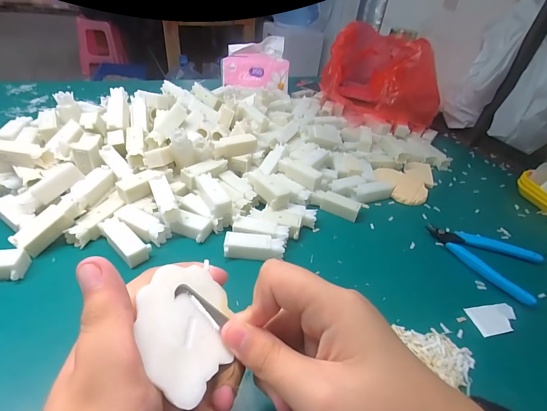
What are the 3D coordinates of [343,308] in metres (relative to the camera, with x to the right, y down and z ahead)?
(0.033, 0.048, 0.140)

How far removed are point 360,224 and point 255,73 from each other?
43.2 cm

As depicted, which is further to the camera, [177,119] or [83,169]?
[177,119]

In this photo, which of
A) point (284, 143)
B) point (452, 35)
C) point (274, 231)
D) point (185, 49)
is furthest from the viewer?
point (185, 49)

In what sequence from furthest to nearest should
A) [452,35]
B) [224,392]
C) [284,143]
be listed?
[452,35] → [284,143] → [224,392]

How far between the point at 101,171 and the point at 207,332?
267mm

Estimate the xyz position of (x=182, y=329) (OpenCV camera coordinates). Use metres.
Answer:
(-0.045, 0.061, 0.147)

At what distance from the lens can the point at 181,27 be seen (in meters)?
2.063

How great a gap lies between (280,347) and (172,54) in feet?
7.534

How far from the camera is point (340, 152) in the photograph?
48.0 cm

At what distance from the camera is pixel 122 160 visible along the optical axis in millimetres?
358

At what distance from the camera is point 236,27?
2.156 metres

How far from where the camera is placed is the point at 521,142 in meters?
0.535

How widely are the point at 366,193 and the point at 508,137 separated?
35.0 cm

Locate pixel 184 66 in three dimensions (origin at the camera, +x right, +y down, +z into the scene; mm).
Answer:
(-583, -915, 1965)

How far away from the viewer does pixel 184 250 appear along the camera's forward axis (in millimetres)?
314

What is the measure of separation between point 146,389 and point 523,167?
668 millimetres

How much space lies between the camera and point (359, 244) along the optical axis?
0.342 metres

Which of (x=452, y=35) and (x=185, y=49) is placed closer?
(x=452, y=35)

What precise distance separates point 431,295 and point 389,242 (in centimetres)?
7.5

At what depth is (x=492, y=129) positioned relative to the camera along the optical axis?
0.558m

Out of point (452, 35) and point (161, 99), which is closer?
point (161, 99)

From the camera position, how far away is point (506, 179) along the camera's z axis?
0.491 metres
